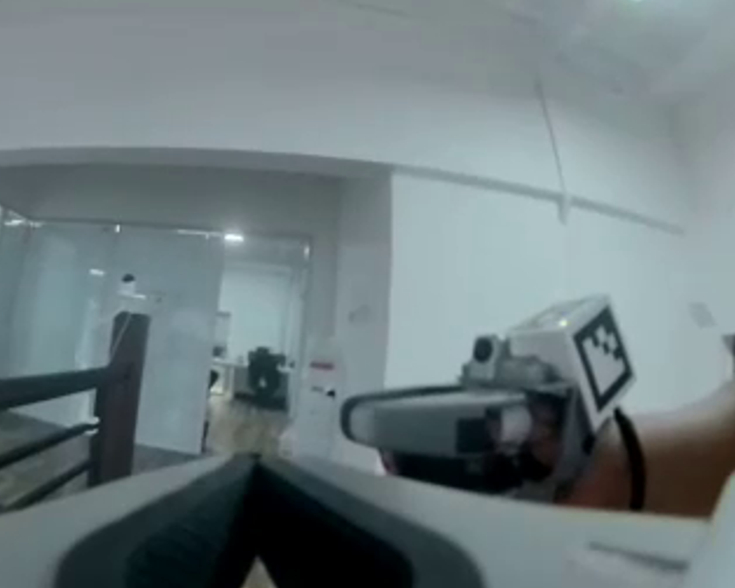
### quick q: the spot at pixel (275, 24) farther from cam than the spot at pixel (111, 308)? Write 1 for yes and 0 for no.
0

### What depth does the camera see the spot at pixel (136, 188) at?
approx. 11.2 feet

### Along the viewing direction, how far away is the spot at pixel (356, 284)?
approx. 9.0 feet

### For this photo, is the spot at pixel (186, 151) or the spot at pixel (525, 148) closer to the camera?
the spot at pixel (186, 151)

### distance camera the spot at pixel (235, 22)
approx. 6.0 feet

